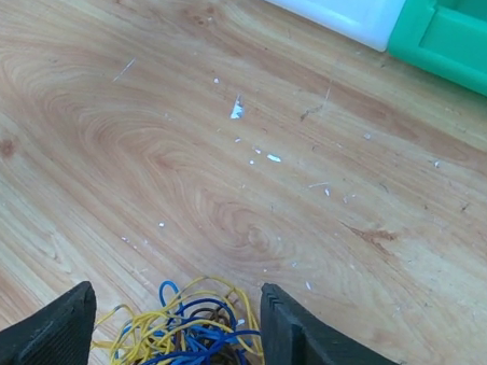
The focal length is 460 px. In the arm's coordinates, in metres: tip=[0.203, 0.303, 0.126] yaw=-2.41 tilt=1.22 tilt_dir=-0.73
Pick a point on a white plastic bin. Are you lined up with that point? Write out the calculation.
White plastic bin: pixel (355, 5)
Where the gripper would land if lowered straight down: (228, 326)
Offset right in the image: about 0.073 m
Offset up in the image: about 0.167 m
Image right, in the arm's axes = (cos(yaw), sin(yaw)) = (cos(-2.41), sin(-2.41)) = (-0.744, -0.668)
Image up, in the arm's axes = (-sin(yaw), cos(yaw)) = (0.668, -0.744)
Move = offset right * image right + offset up * image up = 0.073 * (-0.744, -0.668) + 0.167 * (0.668, -0.744) = (0.057, -0.173) m
Goal = tip + move = (0.203, 0.303) + (0.057, -0.173) = (0.260, 0.130) m
Length of the move = sqrt(0.057^2 + (-0.173)^2) = 0.182 m
Lined up (within 0.02 m)? 0.182 >= 0.02, so no
